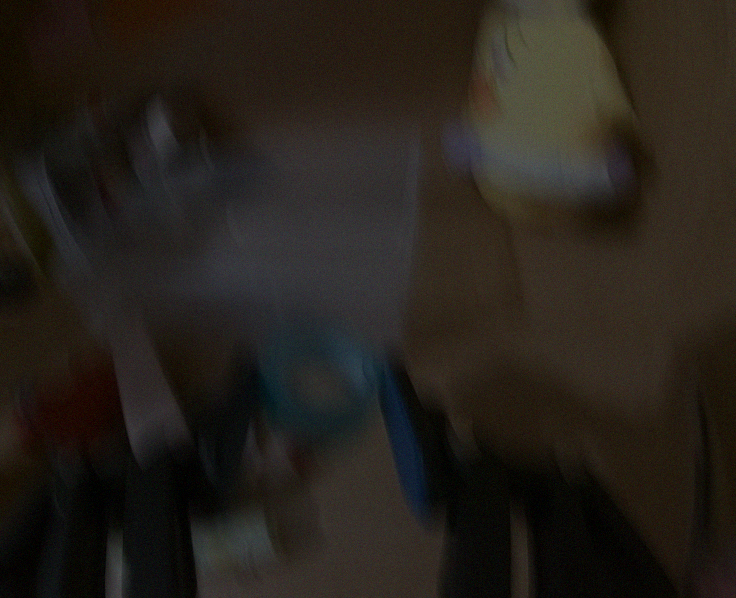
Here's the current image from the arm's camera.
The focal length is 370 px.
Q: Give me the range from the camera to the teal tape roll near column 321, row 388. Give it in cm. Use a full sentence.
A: From the look of it, the teal tape roll near column 321, row 388 is 20.8 centimetres from the camera.
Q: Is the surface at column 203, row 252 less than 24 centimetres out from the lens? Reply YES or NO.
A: NO
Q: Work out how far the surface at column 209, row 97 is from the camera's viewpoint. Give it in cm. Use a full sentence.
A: The camera depth at the surface at column 209, row 97 is 35.7 centimetres.
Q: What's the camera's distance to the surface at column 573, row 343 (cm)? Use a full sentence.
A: Along the camera's viewing axis, the surface at column 573, row 343 is 20.4 centimetres out.
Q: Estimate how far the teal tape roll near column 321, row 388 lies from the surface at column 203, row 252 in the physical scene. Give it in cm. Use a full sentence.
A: Taking depth into account, the surface at column 203, row 252 and the teal tape roll near column 321, row 388 are 19.7 centimetres apart.
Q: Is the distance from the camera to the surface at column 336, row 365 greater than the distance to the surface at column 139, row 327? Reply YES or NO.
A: NO
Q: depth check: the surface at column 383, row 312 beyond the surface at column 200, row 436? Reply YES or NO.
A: YES
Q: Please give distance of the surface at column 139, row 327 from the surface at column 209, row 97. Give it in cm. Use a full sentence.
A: From the surface at column 139, row 327 to the surface at column 209, row 97 it is 29.6 centimetres.
